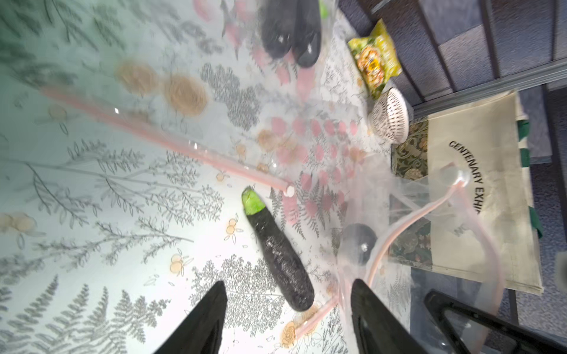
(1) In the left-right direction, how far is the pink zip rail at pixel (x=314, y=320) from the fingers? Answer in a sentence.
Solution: The sideways correction needed to align the end effector with the pink zip rail at pixel (x=314, y=320) is 4.2 cm to the right.
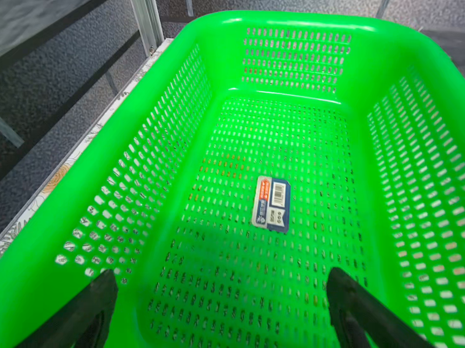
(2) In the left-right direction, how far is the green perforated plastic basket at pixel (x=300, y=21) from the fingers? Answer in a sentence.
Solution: The sideways correction needed to align the end effector with the green perforated plastic basket at pixel (x=300, y=21) is 9.9 cm to the right.
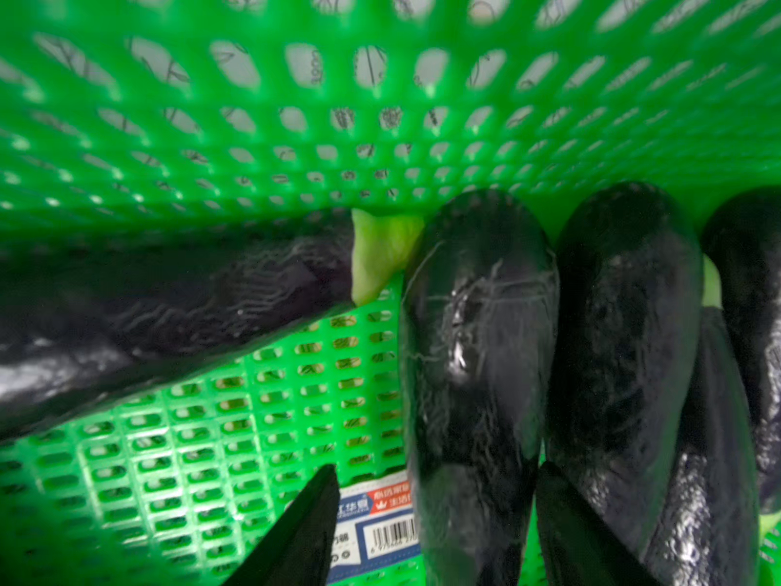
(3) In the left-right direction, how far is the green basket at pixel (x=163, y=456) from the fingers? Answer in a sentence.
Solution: The sideways correction needed to align the end effector with the green basket at pixel (x=163, y=456) is 8.3 cm to the left.
